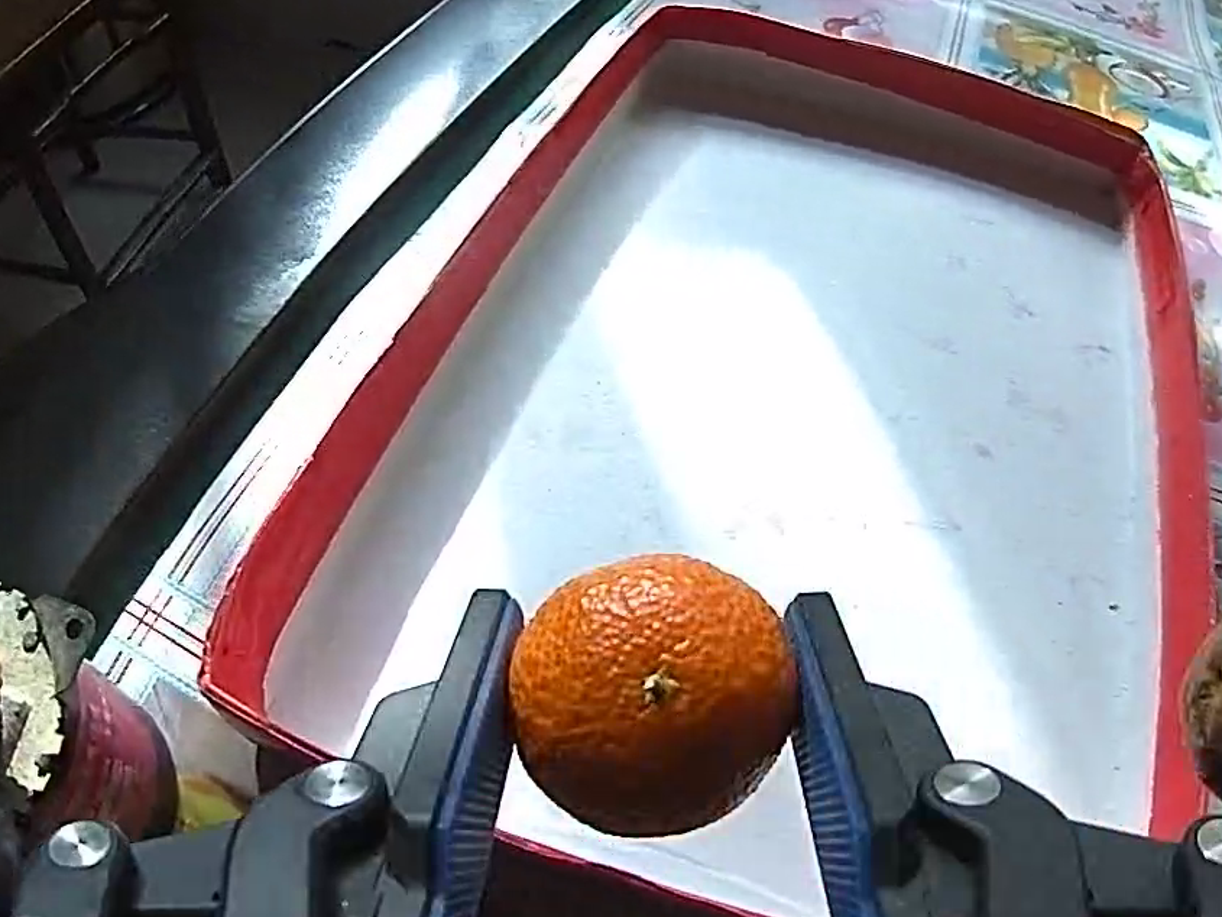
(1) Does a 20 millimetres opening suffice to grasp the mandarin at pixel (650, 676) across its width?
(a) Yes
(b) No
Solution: b
